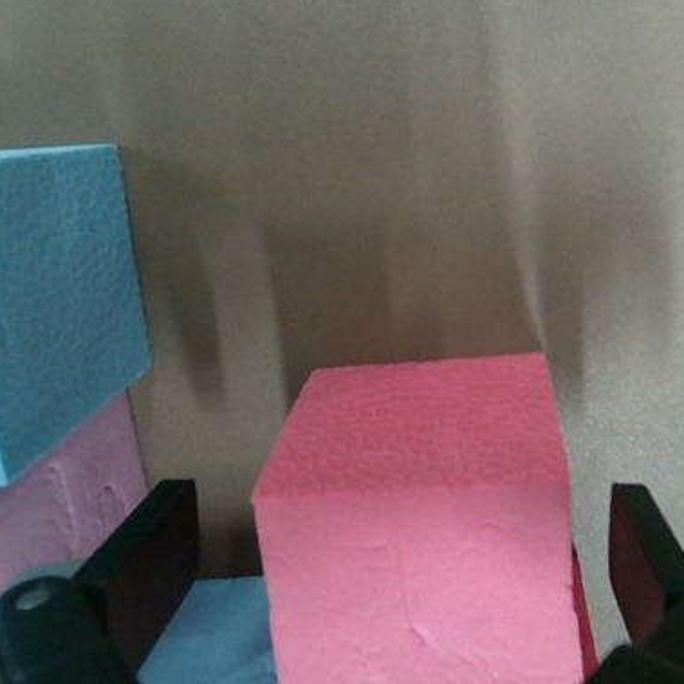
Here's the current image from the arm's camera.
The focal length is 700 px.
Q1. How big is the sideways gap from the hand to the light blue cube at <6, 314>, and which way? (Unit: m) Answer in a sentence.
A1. The sideways correction needed to align the end effector with the light blue cube at <6, 314> is 0.074 m left.

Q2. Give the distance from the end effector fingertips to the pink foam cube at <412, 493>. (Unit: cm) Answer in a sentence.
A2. From the fingertips, the distance to the pink foam cube at <412, 493> comes to 4.7 cm.

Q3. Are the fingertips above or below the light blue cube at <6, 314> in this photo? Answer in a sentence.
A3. In the photo, the fingertips are below the light blue cube at <6, 314>.

